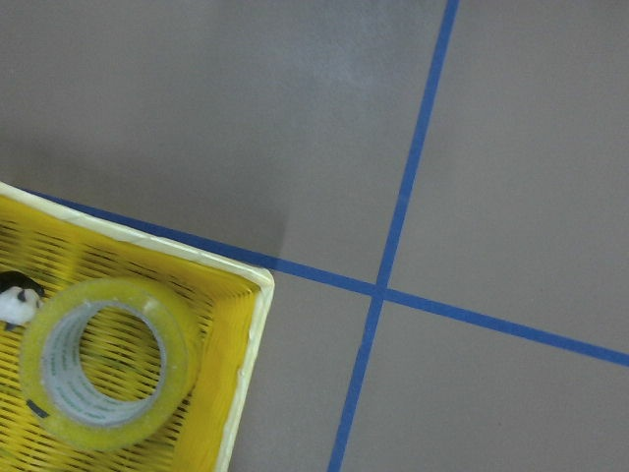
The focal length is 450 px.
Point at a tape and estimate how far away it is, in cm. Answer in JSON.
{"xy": [84, 417], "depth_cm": 31.1}
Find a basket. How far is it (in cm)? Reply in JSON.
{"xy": [62, 246], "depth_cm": 36.0}
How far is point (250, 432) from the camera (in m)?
0.367
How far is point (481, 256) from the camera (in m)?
0.388
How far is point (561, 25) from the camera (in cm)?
39.9
